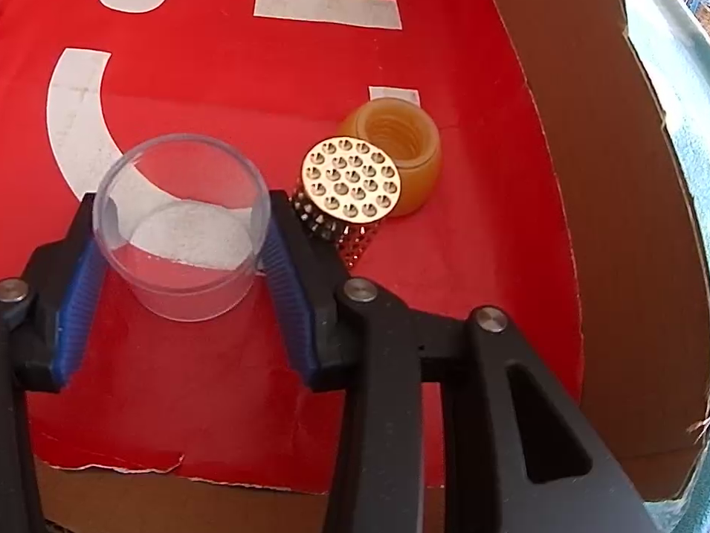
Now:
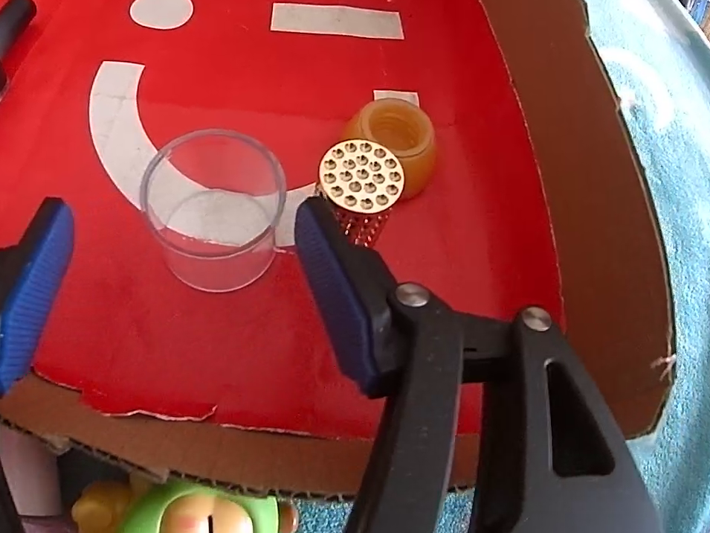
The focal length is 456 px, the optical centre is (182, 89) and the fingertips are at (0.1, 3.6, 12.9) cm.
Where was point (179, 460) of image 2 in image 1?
[136, 526]
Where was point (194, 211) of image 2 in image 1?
[162, 226]
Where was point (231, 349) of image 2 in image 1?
[201, 389]
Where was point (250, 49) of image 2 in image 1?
[230, 36]
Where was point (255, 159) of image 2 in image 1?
[233, 167]
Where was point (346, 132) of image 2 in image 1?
[337, 132]
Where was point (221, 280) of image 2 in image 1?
[191, 307]
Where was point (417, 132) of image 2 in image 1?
[419, 138]
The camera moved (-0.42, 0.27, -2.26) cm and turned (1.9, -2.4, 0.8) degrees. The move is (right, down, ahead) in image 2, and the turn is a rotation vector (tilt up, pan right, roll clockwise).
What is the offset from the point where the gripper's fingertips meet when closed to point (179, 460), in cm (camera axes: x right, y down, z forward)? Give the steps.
Same point in image 1: (136, 526)
Lens distortion: too large to triangulate
Depth ≈ 7.0 cm
Right of the camera ≈ -0.1 cm
Down from the camera ≈ 7.5 cm
Offset = (right, down, depth) - fingertips = (-0.1, 7.5, 7.0) - (0.1, 3.6, 12.9) = (-0.2, 3.9, -5.9) cm
Between the fingers? no
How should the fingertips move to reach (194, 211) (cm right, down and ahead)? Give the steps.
Same point in image 1: (162, 226)
Lens distortion: small
Corrected for the turn = (162, 226) rotated by (-1.9, 2.4, -0.8) degrees = (183, 243)
Shift in y = 243 - 211 = 32 px
Pixels from centre = 243 - 89 = 154 px
Depth = (focal length * move down - pixels from centre * move ahead) / shift = (456 * 0.27 - 154 * (-2.26)) / 32 = (123.12 - (-348.04)) / 32 = 471.16 / 32 = 14.7 cm
Right of the camera = (x - centre x) * depth / focal length = (194 - 182) * 14.7 / 456 = 0.4 cm
Down from the camera = (y - centre y) * depth / focal length = (211 - 89) * 14.7 / 456 = 3.9 cm
Offset = (right, down, depth) - fingertips = (0.4, 3.9, 14.7) - (0.1, 3.6, 12.9) = (0.3, 0.3, 1.8) cm
Between the fingers? no
